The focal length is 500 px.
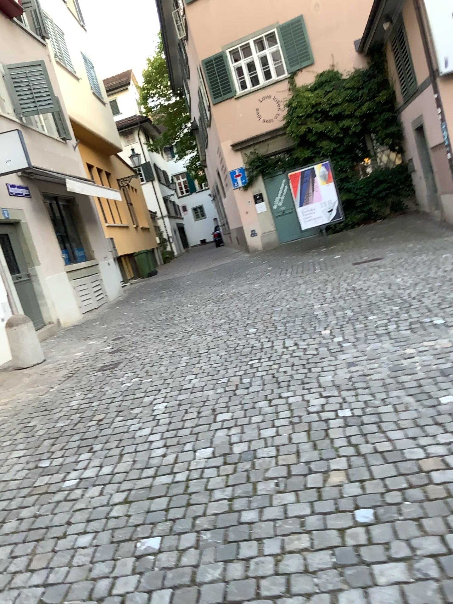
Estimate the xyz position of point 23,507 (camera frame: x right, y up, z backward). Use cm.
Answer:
(-114, -119, -283)

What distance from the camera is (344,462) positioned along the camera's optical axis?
100.0 inches

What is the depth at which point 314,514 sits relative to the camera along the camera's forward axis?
2.18 m

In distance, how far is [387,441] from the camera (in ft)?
8.71

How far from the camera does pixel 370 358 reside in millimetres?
3922

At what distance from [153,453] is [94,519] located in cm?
64

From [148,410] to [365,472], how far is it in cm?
194

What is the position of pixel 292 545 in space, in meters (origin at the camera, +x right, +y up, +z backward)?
(0.27, -1.00, -2.02)

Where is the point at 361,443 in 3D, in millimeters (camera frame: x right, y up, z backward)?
(725, -791, -2688)

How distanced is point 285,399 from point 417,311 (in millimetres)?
1992

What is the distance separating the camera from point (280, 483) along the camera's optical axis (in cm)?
248

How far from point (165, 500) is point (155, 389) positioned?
1.82 m

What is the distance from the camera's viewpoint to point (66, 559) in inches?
89.7

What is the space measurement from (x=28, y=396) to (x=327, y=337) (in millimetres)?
2939

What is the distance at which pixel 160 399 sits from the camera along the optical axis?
4078 millimetres

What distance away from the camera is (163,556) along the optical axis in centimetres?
214

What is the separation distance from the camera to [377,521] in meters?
2.04
